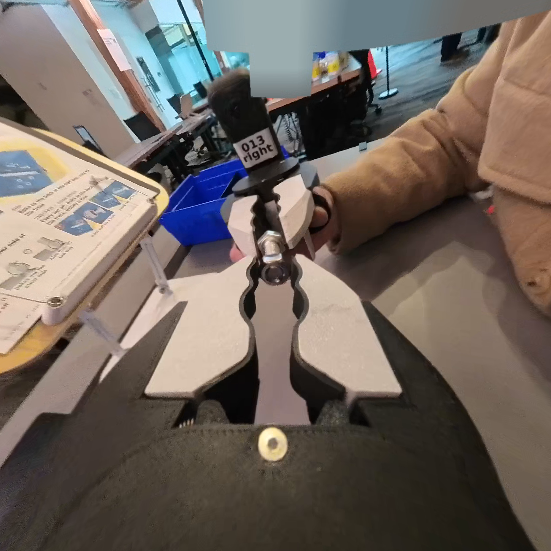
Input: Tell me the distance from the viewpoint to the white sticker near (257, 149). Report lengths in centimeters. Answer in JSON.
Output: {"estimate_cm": 24.5}
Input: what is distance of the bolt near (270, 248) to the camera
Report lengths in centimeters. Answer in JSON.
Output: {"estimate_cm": 14.3}
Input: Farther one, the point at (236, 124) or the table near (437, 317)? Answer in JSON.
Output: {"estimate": "table near (437, 317)"}
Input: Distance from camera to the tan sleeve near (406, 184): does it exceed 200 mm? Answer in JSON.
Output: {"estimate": true}
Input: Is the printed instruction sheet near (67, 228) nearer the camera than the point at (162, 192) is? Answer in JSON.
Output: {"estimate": true}
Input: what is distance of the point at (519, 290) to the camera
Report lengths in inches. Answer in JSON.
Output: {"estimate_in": 10.5}
